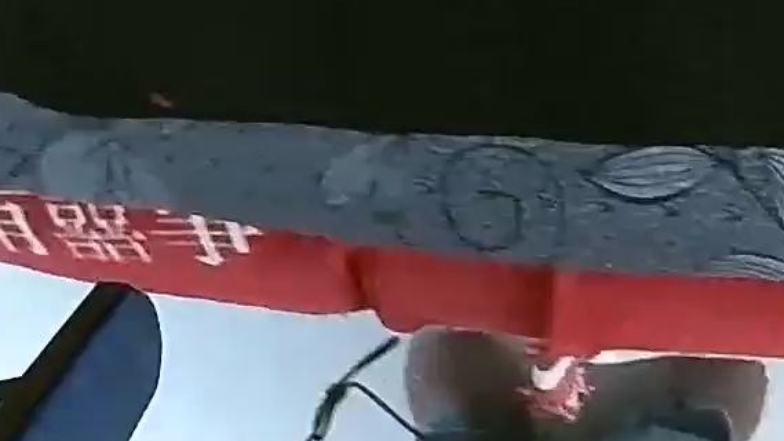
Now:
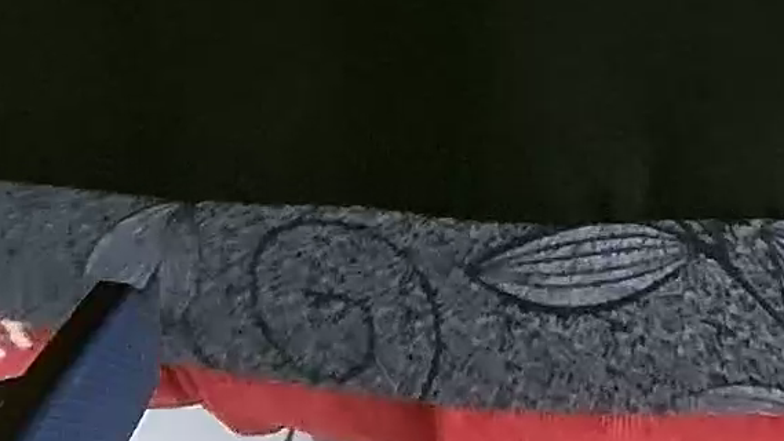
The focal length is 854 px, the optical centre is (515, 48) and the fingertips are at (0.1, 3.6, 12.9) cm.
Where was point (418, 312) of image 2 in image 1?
[551, 202]
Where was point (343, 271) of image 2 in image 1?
[504, 176]
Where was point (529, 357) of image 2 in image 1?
[618, 232]
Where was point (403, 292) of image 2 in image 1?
[542, 190]
